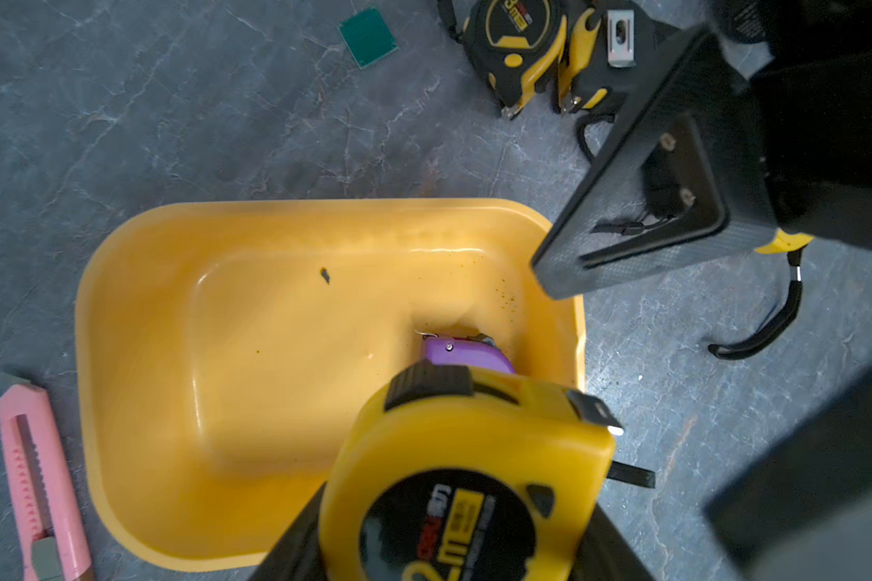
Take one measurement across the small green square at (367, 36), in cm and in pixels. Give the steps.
True size ≈ 2.9 cm
Edge pixels: (348, 47), (386, 26)
Size in the image = √((386 − 348)² + (47 − 26)²) = 43 px
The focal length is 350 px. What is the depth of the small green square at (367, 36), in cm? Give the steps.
Distance from the camera = focal length × true size / size in the image = 350 × 2.9 / 43 = 23.6 cm
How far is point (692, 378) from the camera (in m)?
0.276
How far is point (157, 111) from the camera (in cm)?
21.6
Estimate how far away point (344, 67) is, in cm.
23.2
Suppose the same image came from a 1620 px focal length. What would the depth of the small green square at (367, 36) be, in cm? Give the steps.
Distance from the camera = focal length × true size / size in the image = 1620 × 2.9 / 43 = 109.3 cm
